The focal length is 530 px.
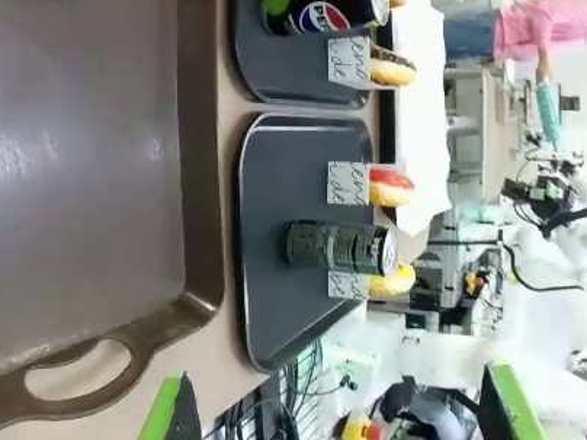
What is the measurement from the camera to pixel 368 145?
0.748m

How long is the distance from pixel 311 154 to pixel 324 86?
0.294ft

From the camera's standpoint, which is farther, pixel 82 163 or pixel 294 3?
pixel 294 3

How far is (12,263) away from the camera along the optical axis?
27.1 cm

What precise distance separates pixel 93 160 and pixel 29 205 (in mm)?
57

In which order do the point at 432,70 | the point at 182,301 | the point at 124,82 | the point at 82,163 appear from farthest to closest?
the point at 432,70, the point at 182,301, the point at 124,82, the point at 82,163

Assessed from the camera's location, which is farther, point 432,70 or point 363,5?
point 432,70

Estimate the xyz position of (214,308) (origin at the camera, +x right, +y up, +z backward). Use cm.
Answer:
(-6.3, -7.0, -41.1)

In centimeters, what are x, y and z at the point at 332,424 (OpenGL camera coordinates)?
(8.3, -45.7, -111.4)

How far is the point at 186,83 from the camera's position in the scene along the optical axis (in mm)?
389

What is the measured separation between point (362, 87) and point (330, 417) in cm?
72.7

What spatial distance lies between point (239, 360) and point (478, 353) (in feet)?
2.318

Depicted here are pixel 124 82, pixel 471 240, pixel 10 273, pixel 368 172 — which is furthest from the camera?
pixel 471 240

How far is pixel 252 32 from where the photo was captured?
0.474 meters

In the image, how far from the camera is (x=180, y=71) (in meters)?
0.388

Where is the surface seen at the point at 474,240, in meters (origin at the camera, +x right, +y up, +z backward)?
(1.024, -0.117, -2.867)

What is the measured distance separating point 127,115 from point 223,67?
0.123m

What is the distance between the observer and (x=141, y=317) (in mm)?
366

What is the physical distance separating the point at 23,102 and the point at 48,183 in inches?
2.01

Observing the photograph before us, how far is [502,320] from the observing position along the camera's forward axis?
9.471ft

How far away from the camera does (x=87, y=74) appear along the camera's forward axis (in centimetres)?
31.3

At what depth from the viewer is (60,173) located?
0.300m

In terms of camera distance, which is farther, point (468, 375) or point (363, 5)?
point (468, 375)
